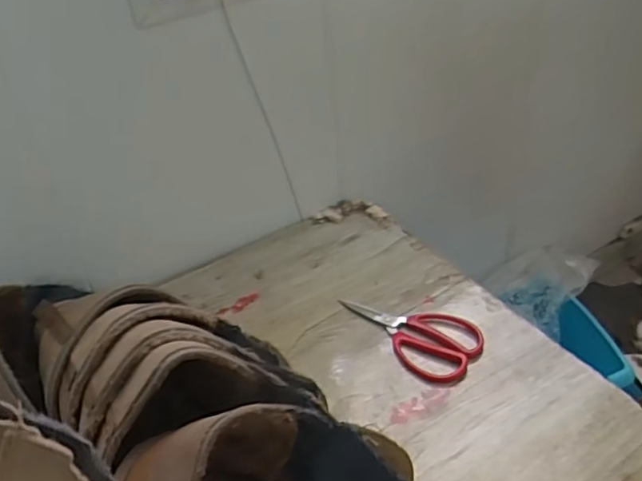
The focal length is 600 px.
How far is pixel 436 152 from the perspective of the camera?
1208 mm

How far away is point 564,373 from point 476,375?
0.096 metres

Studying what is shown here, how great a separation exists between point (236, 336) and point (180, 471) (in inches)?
6.59

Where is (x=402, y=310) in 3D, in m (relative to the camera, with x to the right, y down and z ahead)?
(0.106, 0.091, 0.778)

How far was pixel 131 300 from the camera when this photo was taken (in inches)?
25.80

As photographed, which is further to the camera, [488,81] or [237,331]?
[488,81]

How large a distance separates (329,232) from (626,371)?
59.7 cm

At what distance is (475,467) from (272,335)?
0.299 metres

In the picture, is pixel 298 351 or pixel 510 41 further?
pixel 510 41

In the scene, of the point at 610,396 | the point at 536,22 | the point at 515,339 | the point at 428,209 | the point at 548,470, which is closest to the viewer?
the point at 548,470

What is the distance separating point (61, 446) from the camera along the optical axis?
0.236 meters

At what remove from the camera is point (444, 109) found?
1.169 metres

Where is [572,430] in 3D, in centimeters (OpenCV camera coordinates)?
(25.9, 19.6, 61.1)

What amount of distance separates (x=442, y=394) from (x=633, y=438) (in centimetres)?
19.3

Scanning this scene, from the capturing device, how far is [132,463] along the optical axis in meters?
0.520

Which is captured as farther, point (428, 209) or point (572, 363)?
point (428, 209)

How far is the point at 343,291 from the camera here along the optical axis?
820 millimetres

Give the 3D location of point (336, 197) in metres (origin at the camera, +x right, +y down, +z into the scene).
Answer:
(0.025, -0.070, 0.991)

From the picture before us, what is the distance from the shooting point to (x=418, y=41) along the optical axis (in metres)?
1.038

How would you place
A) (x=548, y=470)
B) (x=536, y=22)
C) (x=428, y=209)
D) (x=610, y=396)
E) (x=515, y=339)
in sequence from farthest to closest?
(x=428, y=209) > (x=536, y=22) > (x=515, y=339) > (x=610, y=396) > (x=548, y=470)

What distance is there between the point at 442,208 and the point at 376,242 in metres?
0.391

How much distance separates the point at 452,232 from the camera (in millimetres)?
1261

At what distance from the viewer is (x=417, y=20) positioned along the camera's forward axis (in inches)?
38.97
